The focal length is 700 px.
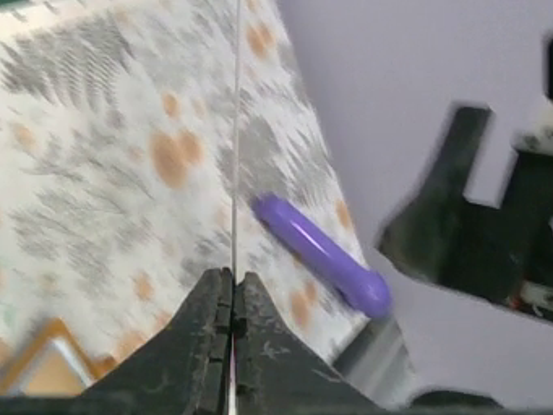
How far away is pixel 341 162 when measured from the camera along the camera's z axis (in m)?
0.915

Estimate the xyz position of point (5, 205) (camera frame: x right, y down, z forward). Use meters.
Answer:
(-0.154, -0.001, 0.388)

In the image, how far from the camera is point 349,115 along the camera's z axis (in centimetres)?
90.0

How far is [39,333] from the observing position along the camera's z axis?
38.4 centimetres

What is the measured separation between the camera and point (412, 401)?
0.889 metres

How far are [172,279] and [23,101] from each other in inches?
6.69

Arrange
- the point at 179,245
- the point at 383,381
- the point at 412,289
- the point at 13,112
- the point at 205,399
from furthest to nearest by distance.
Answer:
1. the point at 412,289
2. the point at 383,381
3. the point at 179,245
4. the point at 13,112
5. the point at 205,399

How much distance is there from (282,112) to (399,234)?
1.601 ft

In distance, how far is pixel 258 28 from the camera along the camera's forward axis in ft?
2.632

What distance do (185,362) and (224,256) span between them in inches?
19.61

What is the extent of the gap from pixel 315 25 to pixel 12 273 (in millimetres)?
614

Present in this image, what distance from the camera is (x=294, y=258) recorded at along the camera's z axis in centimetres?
70.8

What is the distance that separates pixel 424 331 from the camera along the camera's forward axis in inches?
36.53

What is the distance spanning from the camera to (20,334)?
37.2 cm

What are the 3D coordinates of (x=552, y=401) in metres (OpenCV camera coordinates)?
(0.337, 0.237, 0.873)

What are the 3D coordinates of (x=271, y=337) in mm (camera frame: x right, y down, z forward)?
(-1, 19, 101)

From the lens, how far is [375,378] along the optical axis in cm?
81.2

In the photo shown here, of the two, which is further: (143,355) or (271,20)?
(271,20)

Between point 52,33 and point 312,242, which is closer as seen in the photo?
point 52,33

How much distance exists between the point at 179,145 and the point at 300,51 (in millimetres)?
384

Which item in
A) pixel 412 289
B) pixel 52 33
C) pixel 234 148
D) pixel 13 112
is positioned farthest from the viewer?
pixel 412 289

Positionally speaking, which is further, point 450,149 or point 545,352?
point 545,352

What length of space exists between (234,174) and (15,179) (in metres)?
0.267
